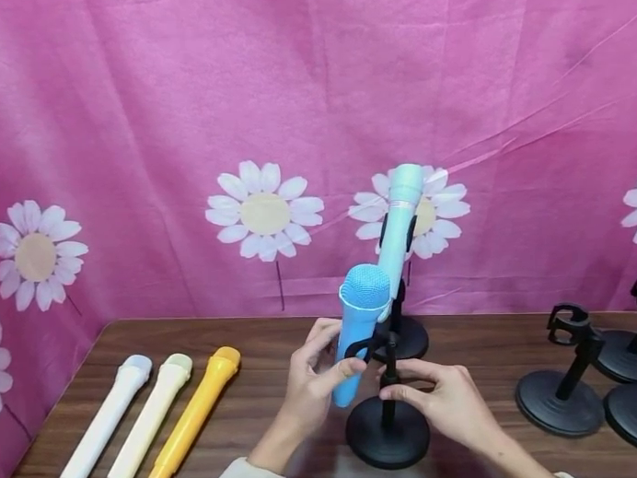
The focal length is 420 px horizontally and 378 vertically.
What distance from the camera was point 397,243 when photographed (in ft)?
1.79

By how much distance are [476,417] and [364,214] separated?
1.235 feet

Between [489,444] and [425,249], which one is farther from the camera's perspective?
[425,249]

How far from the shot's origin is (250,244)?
0.71 m

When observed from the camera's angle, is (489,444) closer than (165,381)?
Yes

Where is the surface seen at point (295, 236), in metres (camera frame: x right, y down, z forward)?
(-0.038, -0.005, 0.704)

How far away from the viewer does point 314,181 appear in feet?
2.15

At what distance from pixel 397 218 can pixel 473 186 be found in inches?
6.45

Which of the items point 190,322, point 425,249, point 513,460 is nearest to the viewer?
point 513,460

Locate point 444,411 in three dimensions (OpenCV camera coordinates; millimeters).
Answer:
(133, 201, 433)

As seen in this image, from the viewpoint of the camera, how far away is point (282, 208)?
2.223 feet

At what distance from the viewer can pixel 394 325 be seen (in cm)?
69.0

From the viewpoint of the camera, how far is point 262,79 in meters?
0.58

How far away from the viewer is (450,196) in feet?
2.16

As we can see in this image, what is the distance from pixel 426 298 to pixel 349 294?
399 millimetres

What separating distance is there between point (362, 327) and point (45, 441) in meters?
0.52

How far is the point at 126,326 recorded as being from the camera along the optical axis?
2.601 feet

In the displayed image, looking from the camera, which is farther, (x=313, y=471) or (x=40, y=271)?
(x=40, y=271)

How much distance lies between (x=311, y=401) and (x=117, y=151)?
1.517 feet

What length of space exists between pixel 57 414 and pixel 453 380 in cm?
60.0

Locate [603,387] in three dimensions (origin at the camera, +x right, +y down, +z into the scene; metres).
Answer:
(0.415, 0.239, 0.602)

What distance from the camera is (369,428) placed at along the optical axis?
0.56 metres

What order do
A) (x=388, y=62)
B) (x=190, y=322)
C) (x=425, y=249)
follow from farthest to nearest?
(x=190, y=322) → (x=425, y=249) → (x=388, y=62)
